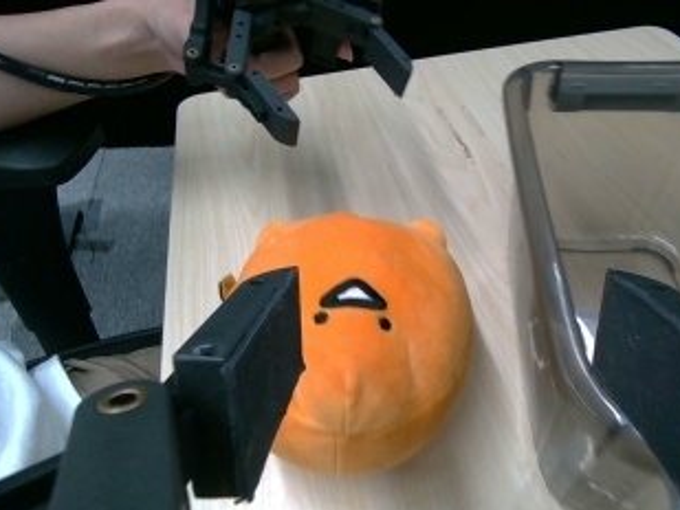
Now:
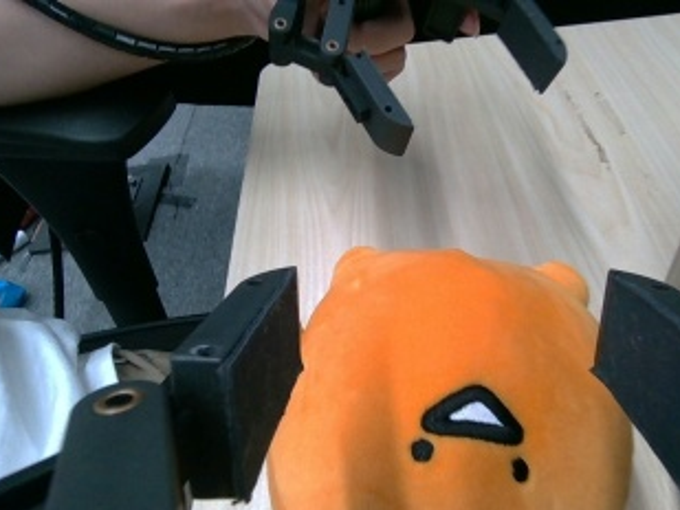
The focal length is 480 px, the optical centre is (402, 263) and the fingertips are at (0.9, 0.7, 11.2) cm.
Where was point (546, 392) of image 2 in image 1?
[401, 281]
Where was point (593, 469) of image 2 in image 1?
[436, 327]
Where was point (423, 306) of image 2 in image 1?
[319, 241]
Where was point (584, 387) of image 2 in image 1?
[431, 283]
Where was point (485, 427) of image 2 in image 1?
[360, 301]
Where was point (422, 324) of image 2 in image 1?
[318, 250]
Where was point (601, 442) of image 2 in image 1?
[443, 313]
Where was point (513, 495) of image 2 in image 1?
[381, 337]
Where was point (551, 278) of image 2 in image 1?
[415, 227]
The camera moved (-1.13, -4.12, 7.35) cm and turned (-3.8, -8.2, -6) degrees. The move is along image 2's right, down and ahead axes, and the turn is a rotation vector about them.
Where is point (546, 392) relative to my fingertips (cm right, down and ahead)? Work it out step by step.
Same point in image 1: (401, 281)
Lens distortion: small
With the camera's turn undone = (401, 281) rotated by (3.8, 8.2, 6) degrees = (470, 253)
Shift in y = 253 - 392 = -139 px
Pixels from centre = 253 - 263 = -10 px
Depth = (focal length * move down - pixels from centre * move ahead) / shift = (480 * (-4.12) - (-10) * 7.35) / (-139) = (-1977.6 - (-73.5)) / (-139) = -1904.1 / (-139) = 13.7 cm
Right of the camera = (x - centre x) * depth / focal length = (546 - 402) * 13.7 / 480 = 4.1 cm
Down from the camera = (y - centre y) * depth / focal length = (392 - 263) * 13.7 / 480 = 3.7 cm
Offset = (right, down, depth) - fingertips = (4.1, 3.7, 13.7) - (0.9, 0.7, 11.2) = (3.2, 3.0, 2.5) cm
Between the fingers? no
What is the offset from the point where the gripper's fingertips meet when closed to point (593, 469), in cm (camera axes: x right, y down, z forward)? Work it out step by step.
Same point in image 1: (436, 327)
Lens distortion: small
With the camera's turn undone = (436, 327) rotated by (3.8, 8.2, 6) degrees = (500, 303)
Shift in y = 303 - 469 = -166 px
Pixels from centre = 303 - 263 = 40 px
Depth = (focal length * move down - pixels from centre * move ahead) / shift = (480 * (-4.12) - 40 * 7.35) / (-166) = (-1977.6 - 294) / (-166) = -2271.6 / (-166) = 13.7 cm
Right of the camera = (x - centre x) * depth / focal length = (593 - 402) * 13.7 / 480 = 5.5 cm
Down from the camera = (y - centre y) * depth / focal length = (469 - 263) * 13.7 / 480 = 5.9 cm
Offset = (right, down, depth) - fingertips = (5.5, 5.9, 13.7) - (0.9, 0.7, 11.2) = (4.6, 5.2, 2.5) cm
Between the fingers? no
